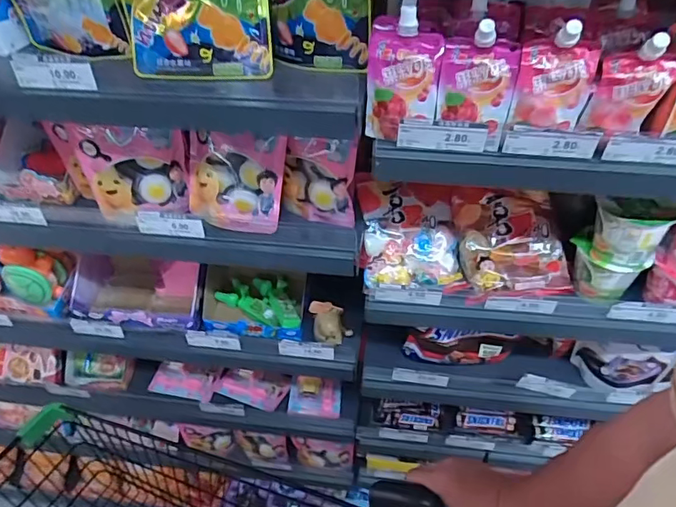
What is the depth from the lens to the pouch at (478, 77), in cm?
54.7
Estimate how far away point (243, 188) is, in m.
0.715
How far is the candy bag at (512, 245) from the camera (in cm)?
78.8
